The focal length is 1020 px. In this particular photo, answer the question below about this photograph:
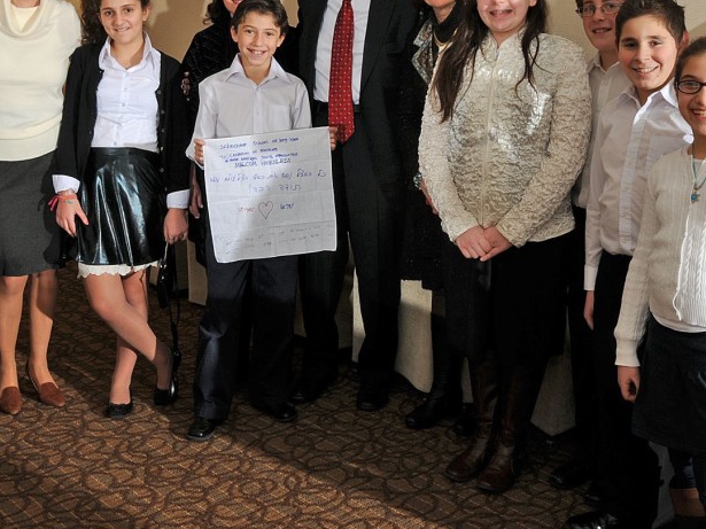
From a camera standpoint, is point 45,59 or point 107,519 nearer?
point 107,519

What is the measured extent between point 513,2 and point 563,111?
1.05ft

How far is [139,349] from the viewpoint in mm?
3542

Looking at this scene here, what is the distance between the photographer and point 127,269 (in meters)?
3.41

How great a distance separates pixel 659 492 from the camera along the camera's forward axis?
8.77ft

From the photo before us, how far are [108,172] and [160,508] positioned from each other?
1.09 meters

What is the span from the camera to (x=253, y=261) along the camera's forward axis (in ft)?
11.2

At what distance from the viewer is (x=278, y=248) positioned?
10.9 feet

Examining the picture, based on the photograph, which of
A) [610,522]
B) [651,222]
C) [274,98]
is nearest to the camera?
[651,222]

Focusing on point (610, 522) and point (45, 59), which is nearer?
point (610, 522)

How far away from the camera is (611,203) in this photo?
2523mm

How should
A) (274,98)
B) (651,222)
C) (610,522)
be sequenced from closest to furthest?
(651,222) < (610,522) < (274,98)

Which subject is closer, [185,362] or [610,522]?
[610,522]

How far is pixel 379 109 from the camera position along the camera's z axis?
133 inches

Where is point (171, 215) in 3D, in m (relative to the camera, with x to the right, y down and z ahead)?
(-0.60, -0.16, 3.36)

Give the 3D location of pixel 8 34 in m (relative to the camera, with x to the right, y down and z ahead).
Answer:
(-1.13, -0.75, 3.34)

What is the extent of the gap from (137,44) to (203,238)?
76 centimetres

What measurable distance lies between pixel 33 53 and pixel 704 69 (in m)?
2.22

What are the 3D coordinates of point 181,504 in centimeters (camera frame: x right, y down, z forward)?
(-49, 69, 295)

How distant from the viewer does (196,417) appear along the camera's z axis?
11.2 ft

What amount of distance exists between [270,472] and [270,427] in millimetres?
335

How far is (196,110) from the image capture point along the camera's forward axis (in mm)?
3401

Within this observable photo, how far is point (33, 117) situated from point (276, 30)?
0.88 meters
